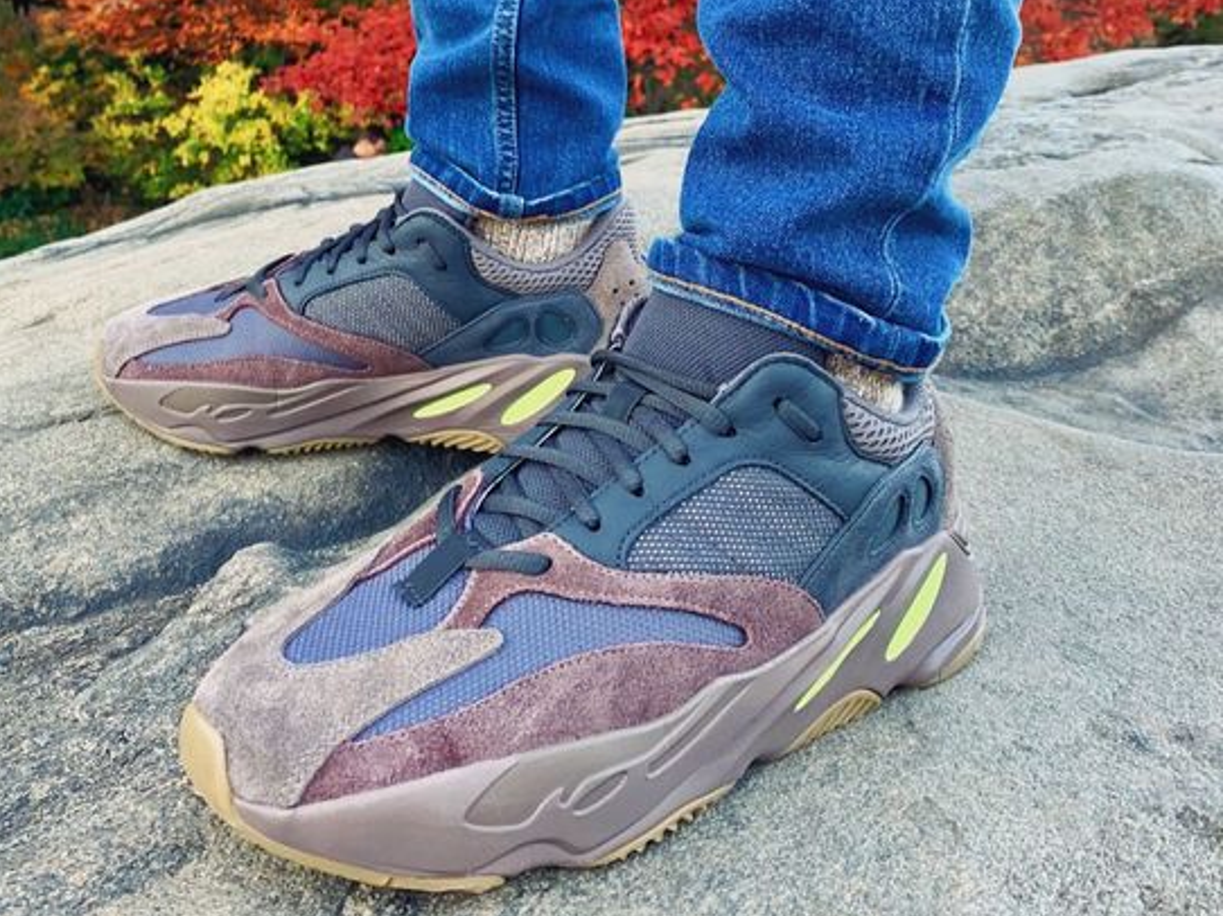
Please report the distance between the lens and the suede overlay at pixel <583, 675>. Give it in centimeters. Digits only. 56.1
Quick check: how far is the sneaker at pixel <601, 621> from the rubber outsole at pixel <621, 761> (centimeters)? Digits only. 4.7
Between the suede overlay at pixel <583, 675> and the jeans cuff at pixel <795, 307>, what's the distance (centimeters)? Digits only. 15.3
